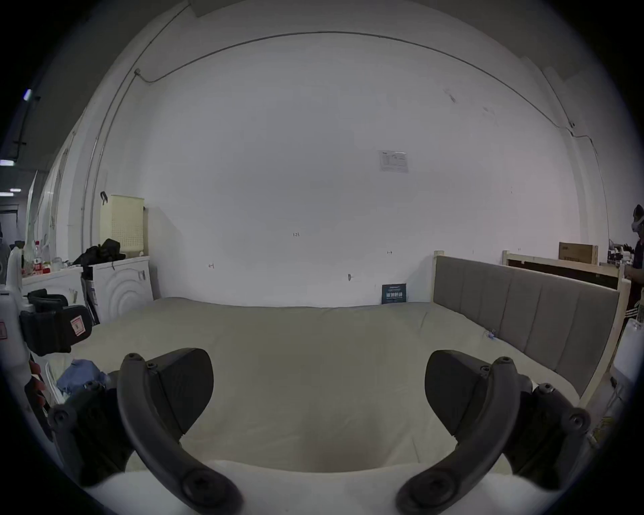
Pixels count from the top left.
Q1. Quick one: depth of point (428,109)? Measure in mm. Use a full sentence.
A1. From the lens, point (428,109) is about 1105 mm away.

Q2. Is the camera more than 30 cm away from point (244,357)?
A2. Yes.

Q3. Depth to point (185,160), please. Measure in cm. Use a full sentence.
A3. Point (185,160) is at a depth of 115.8 cm.

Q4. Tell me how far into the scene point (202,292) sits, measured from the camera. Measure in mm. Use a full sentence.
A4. The camera sees point (202,292) at a depth of 1241 mm.

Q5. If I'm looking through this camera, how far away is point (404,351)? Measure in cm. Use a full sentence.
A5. The range from the camera to point (404,351) is 60.7 cm.

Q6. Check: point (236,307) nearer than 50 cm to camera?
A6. No.

